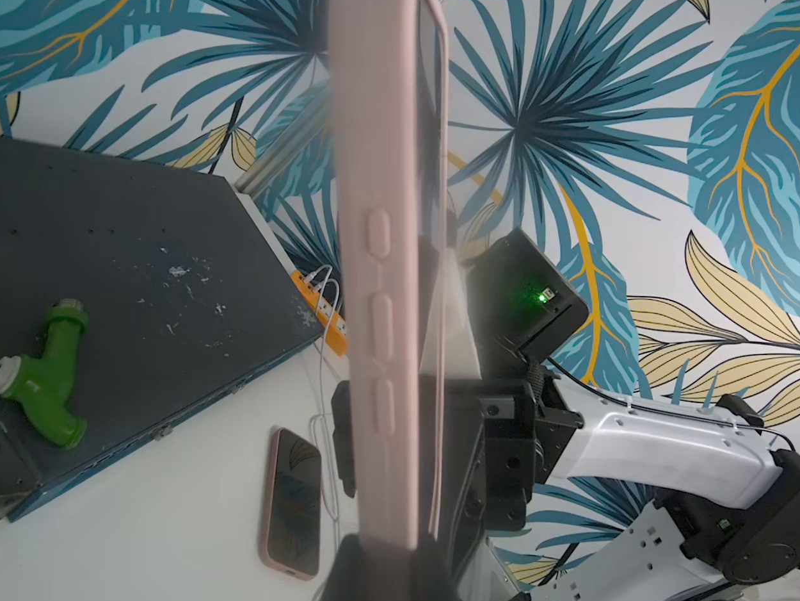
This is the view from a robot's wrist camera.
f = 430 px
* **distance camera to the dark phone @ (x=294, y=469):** 51 centimetres.
